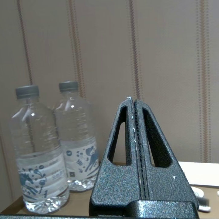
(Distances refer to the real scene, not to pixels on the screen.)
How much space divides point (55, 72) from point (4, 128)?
0.699 ft

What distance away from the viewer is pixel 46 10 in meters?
0.422

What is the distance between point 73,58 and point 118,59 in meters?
0.097

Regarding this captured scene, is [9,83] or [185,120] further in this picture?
[9,83]

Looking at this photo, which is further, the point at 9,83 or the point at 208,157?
the point at 9,83

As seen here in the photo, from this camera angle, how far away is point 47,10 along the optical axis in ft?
1.379

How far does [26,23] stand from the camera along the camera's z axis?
1.447ft

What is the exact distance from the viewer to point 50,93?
1.489 feet

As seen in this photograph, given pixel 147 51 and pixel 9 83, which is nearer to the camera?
pixel 147 51

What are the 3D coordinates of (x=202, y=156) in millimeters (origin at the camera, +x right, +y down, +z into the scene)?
(179, 90, 368)

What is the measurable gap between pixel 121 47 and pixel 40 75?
19.6 centimetres

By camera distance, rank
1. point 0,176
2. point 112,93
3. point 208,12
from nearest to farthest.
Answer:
point 208,12 < point 112,93 < point 0,176

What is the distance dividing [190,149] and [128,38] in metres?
0.244

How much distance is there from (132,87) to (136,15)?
0.438ft

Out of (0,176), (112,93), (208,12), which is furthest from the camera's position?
(0,176)

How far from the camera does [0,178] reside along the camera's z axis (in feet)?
1.793

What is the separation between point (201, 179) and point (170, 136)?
98mm

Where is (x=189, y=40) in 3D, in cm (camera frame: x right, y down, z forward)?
(14.4, -12.2, 34.7)

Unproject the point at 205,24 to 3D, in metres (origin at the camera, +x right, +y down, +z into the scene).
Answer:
(0.167, -0.147, 0.335)

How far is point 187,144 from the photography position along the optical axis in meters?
0.374

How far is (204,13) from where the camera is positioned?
333mm

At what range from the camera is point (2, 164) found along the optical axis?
534 mm

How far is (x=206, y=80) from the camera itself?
349 millimetres
